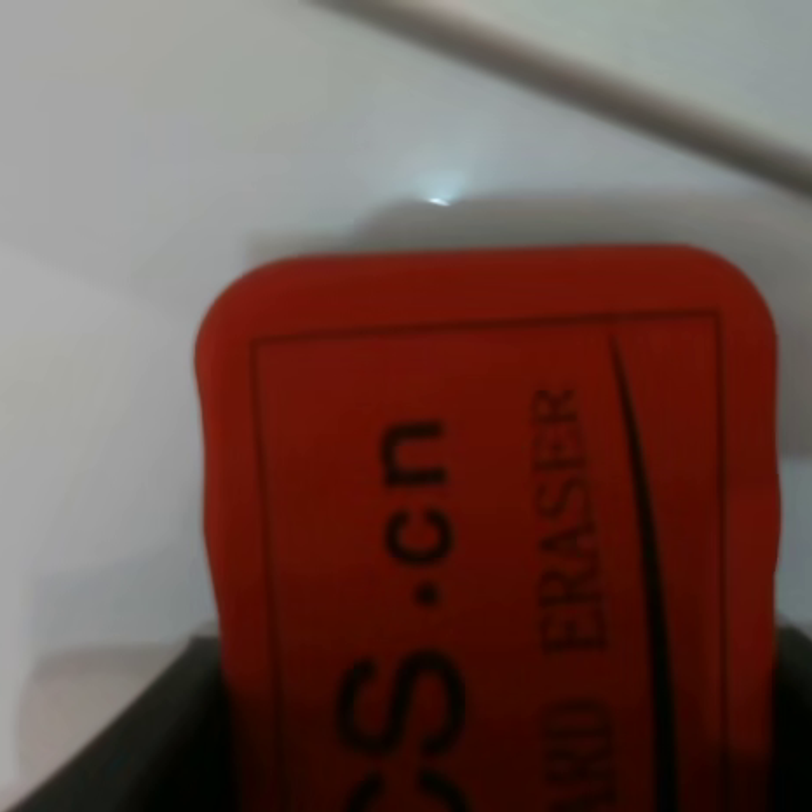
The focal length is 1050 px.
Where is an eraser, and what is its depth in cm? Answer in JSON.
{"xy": [485, 523], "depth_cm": 9.9}
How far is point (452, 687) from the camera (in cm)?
10.0
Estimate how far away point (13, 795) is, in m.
0.127
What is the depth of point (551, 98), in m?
0.111
